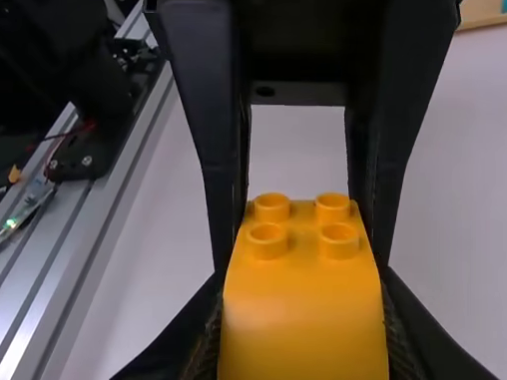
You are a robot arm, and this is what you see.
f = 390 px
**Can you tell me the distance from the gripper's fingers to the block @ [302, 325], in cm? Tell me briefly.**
I estimate 2.1 centimetres.

